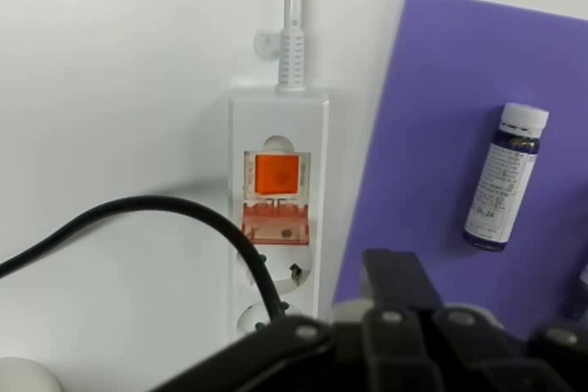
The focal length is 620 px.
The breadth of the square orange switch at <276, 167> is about 21 mm.
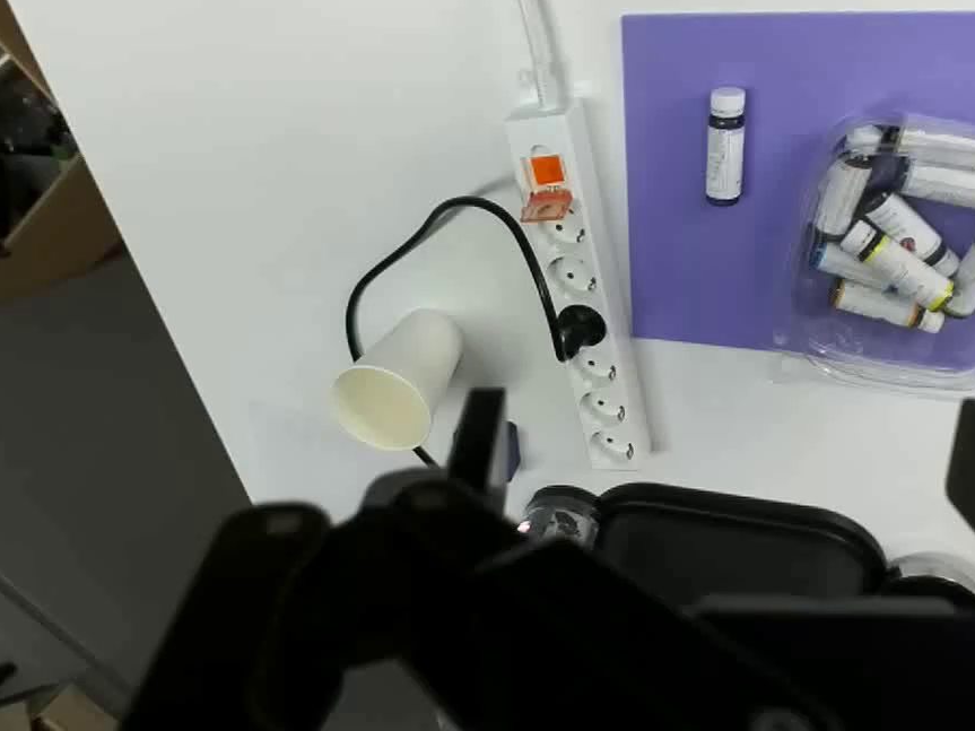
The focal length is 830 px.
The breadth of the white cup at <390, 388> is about 75 mm.
